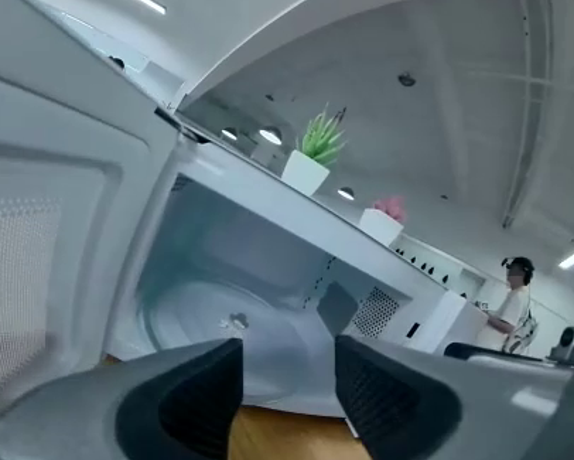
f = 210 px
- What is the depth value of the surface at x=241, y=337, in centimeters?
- 28.9 centimeters.
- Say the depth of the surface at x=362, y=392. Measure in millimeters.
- 69 millimeters.
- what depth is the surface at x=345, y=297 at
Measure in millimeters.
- 337 millimeters.
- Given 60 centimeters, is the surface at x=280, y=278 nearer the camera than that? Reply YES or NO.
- YES.
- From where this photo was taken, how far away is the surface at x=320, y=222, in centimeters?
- 17.5 centimeters.
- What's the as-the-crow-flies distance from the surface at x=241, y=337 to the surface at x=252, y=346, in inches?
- 0.8 inches.
